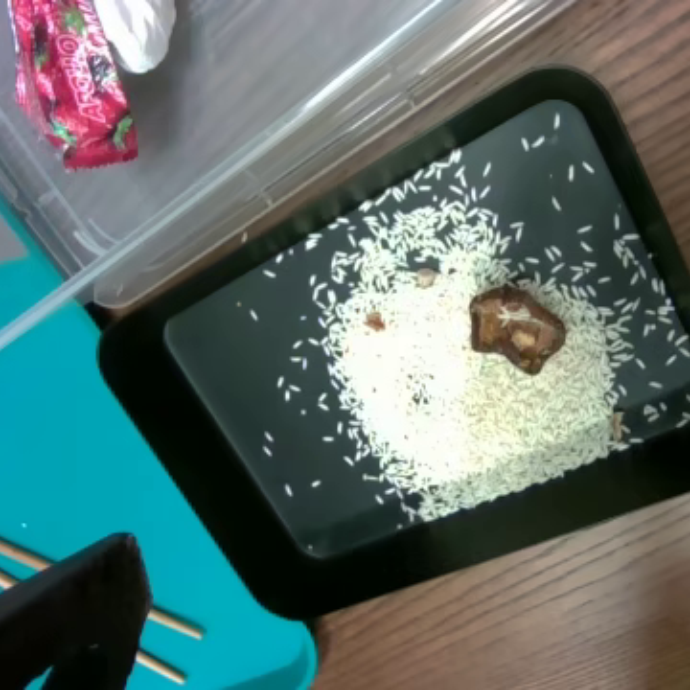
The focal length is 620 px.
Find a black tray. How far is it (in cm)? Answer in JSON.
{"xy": [305, 581], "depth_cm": 35.9}
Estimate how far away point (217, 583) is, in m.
0.393
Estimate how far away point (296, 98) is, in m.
0.289
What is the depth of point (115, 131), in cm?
26.9
